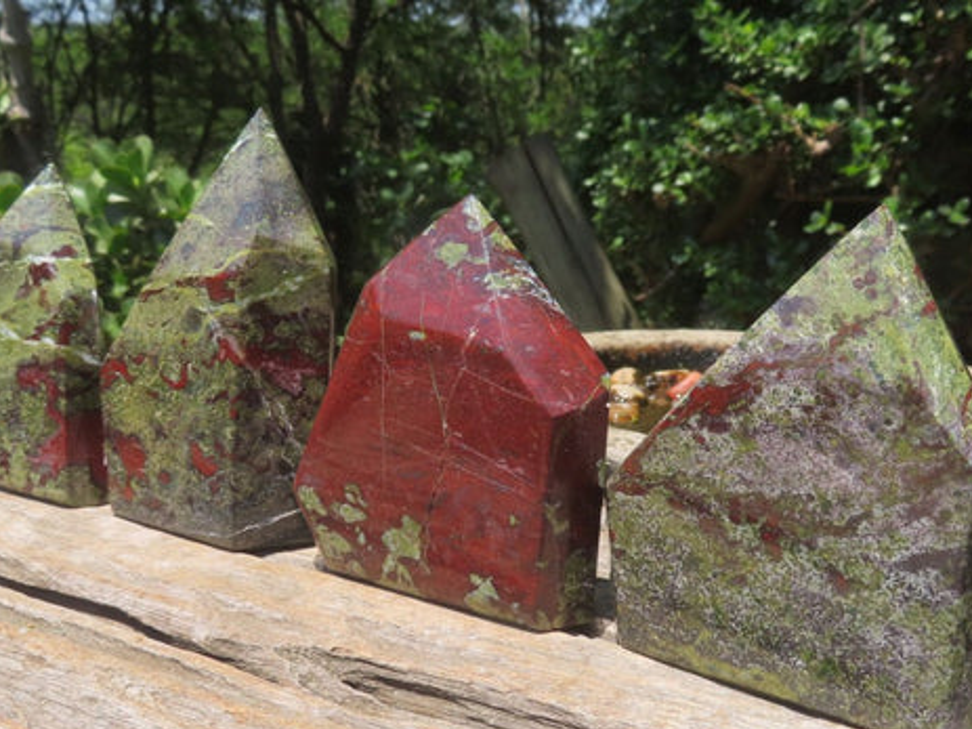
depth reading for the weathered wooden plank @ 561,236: 257 centimetres
